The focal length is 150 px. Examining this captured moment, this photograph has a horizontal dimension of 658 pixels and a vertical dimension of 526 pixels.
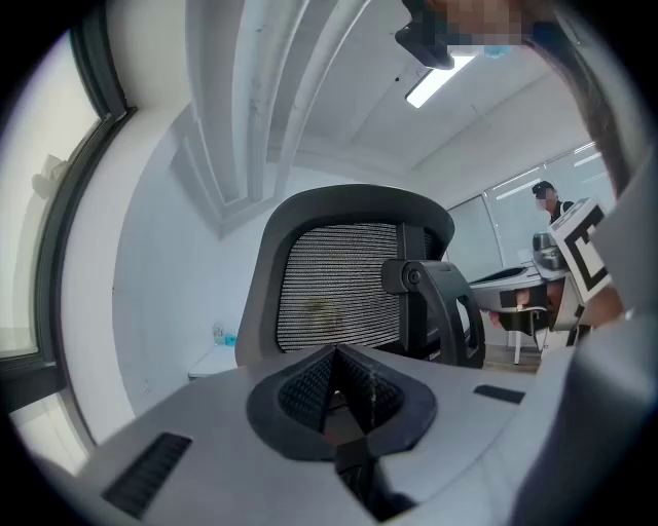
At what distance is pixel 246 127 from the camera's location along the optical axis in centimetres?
59.3

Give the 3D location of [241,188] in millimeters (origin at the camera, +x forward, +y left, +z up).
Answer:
(1033, 686, 569)

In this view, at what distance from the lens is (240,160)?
788mm

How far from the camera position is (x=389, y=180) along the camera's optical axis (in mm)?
1774

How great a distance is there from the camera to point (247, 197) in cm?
111.5

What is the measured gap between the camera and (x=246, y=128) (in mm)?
599

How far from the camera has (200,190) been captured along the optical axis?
648 millimetres

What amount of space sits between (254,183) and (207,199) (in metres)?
0.393

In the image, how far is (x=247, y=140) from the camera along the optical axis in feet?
2.201

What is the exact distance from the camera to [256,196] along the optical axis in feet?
3.702

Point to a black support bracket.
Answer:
(421, 309)

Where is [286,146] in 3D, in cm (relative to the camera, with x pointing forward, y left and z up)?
(73.9, 24.7, 65.6)
